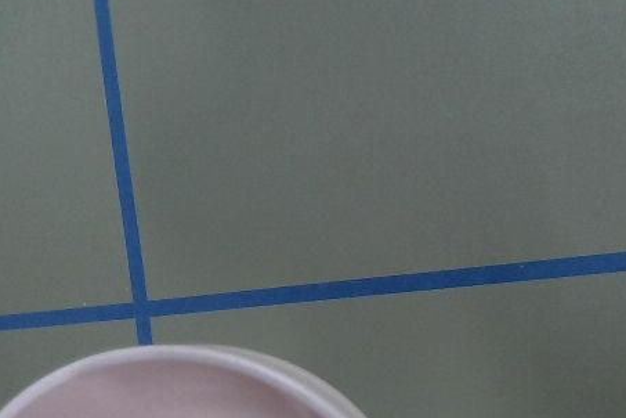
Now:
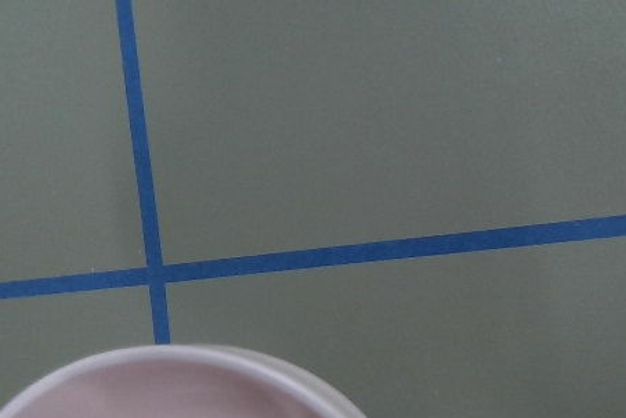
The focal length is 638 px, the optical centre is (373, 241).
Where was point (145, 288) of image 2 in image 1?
[132, 322]
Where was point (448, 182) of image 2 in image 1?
[405, 226]
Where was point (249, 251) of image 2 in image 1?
[225, 288]
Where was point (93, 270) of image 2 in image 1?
[84, 305]
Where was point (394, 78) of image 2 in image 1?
[355, 129]
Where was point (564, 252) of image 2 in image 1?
[511, 292]
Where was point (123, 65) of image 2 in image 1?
[109, 116]
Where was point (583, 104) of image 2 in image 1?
[528, 155]
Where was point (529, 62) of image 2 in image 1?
[478, 116]
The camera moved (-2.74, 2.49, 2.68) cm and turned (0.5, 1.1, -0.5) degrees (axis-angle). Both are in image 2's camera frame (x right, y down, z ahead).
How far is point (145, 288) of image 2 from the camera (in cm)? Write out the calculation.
In image 1: (132, 322)
Lens distortion: small
Corrected for the turn = (132, 322) rotated by (-0.5, -1.1, 0.5) degrees = (117, 326)
Disparity in y = 326 - 288 = 38 px
Pixels from centre = 326 - 241 = 85 px
Depth = (focal length * move down - pixels from centre * move ahead) / disparity = (638 * 2.49 - 85 * 2.68) / 38 = (1588.62 - 227.8) / 38 = 1360.82 / 38 = 35.8 cm
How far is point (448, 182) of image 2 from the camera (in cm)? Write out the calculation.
In image 1: (405, 226)
Lens distortion: small
Corrected for the turn = (405, 226) rotated by (-0.5, -1.1, 0.5) degrees = (393, 232)
Disparity in x = 393 - 448 = -55 px
Pixels from centre = 393 - 373 = 20 px
Depth = (focal length * move right - pixels from centre * move ahead) / disparity = (638 * (-2.74) - 20 * 2.68) / (-55) = (-1748.12 - 53.6) / (-55) = -1801.72 / (-55) = 32.8 cm
